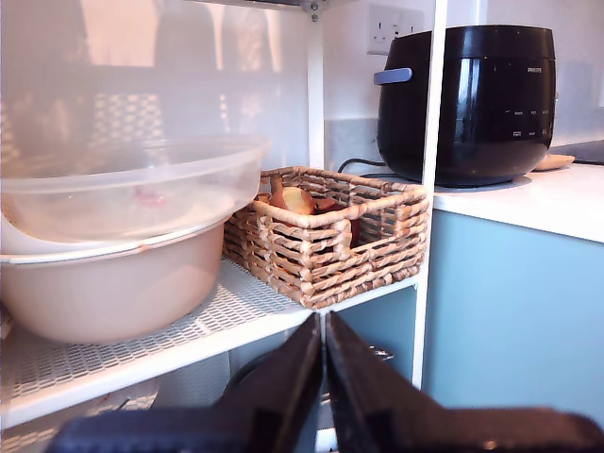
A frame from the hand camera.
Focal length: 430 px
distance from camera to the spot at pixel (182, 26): 23.5 in.
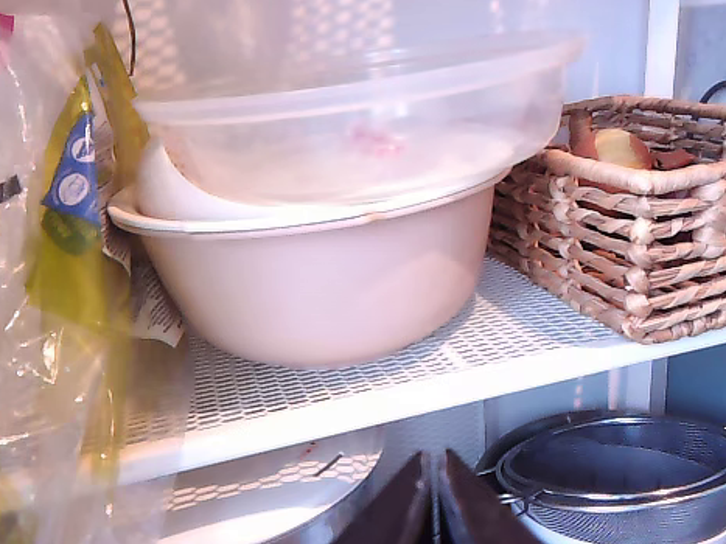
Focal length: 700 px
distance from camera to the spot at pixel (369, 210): 14.2 in.
